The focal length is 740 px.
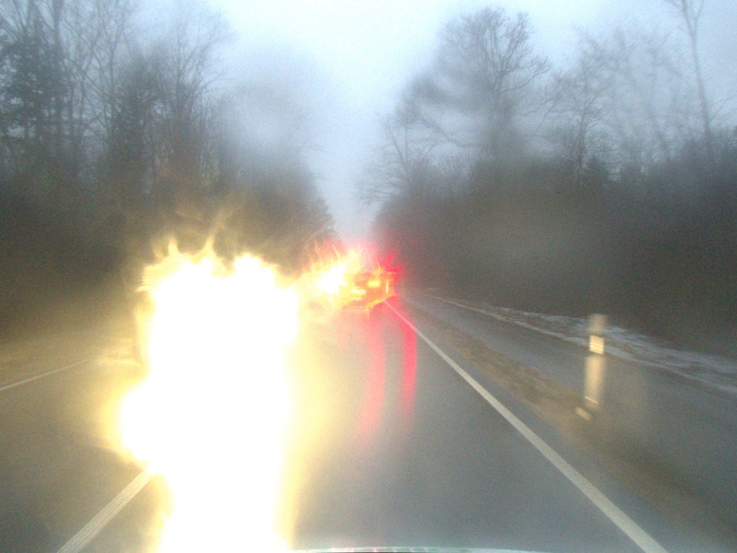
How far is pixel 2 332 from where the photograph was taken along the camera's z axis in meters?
21.0

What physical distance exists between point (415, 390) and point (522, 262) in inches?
1388

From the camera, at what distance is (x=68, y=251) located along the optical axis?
1001 inches

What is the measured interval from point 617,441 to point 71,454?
16.6 feet

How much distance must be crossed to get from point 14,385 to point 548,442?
7695mm

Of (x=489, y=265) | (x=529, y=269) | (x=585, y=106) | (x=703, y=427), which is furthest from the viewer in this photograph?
(x=489, y=265)

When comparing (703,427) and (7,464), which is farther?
(703,427)

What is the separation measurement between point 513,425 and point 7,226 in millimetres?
18936

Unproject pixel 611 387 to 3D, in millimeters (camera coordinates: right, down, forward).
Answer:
(2738, 1192, 8359)

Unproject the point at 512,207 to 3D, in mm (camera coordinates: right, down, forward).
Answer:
(8771, -4024, 45127)

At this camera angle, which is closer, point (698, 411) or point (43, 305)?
point (698, 411)

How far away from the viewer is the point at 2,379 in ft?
38.3

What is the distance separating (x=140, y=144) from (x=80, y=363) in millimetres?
29326

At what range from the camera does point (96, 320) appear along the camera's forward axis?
2753 centimetres

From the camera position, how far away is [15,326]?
22160mm

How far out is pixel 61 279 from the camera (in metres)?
25.4

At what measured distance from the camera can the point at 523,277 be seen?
43210mm

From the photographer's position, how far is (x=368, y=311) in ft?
85.3

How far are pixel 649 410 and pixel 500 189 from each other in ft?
125

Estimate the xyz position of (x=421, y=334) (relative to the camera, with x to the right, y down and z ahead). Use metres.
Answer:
(1.37, 1.44, 19.26)

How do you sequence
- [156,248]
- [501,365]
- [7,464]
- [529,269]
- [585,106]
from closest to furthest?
[7,464]
[501,365]
[585,106]
[529,269]
[156,248]

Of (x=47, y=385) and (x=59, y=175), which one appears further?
(x=59, y=175)

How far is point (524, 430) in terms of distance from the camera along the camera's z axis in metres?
7.61
